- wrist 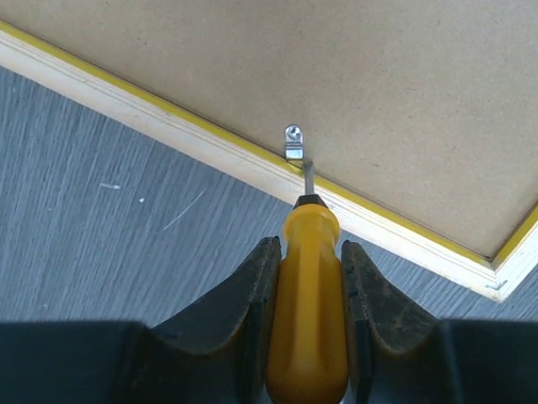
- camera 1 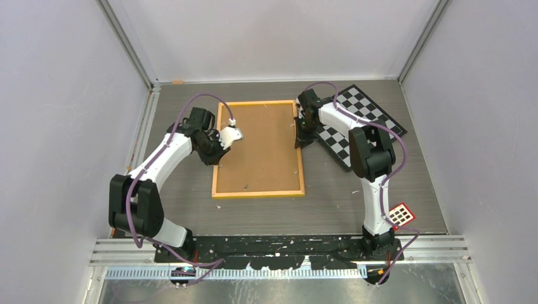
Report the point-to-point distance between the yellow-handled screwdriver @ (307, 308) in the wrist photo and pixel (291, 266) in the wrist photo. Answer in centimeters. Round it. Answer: 2 centimeters
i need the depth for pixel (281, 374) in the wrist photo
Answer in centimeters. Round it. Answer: Around 10 centimeters.
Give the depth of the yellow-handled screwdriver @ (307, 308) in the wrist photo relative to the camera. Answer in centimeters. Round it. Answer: About 11 centimeters from the camera.
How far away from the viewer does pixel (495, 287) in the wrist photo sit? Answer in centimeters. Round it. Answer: Around 22 centimeters.
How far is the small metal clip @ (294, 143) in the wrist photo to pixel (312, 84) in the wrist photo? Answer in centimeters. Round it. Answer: It's about 3 centimeters.
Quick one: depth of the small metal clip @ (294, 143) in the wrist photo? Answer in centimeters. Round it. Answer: The camera is 21 centimeters from the small metal clip @ (294, 143) in the wrist photo.
